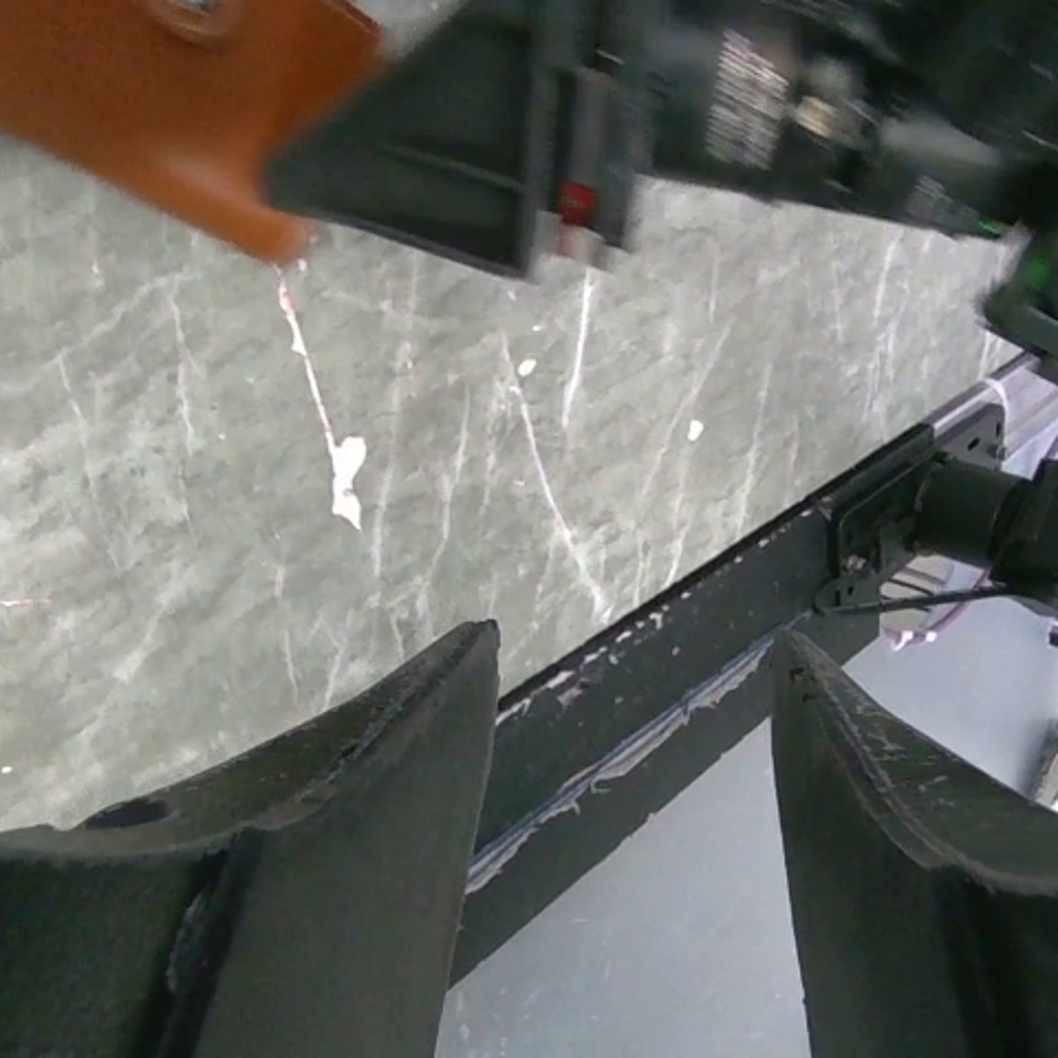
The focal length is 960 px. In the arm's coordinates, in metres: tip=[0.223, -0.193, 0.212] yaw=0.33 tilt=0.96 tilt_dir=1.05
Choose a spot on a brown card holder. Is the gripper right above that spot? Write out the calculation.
Brown card holder: pixel (157, 89)
Spot straight below the gripper: (159, 445)
Error right in the picture ~ 0.004 m
Error up in the picture ~ 0.095 m
Picture right, in the arm's axes = (cos(yaw), sin(yaw)) = (cos(0.33), sin(0.33)) = (0.946, 0.324)
Picture up, in the arm's axes = (-sin(yaw), cos(yaw)) = (-0.324, 0.946)
Move = error right * picture right + error up * picture up = 0.004 * (0.946, 0.324) + 0.095 * (-0.324, 0.946) = (-0.027, 0.091) m
Target = tip + move = (0.223, -0.193) + (-0.027, 0.091) = (0.196, -0.102) m
Distance to move = sqrt((-0.027)**2 + 0.091**2) = 0.095 m
Lined up (within 0.02 m)? 0.095 >= 0.02, so no
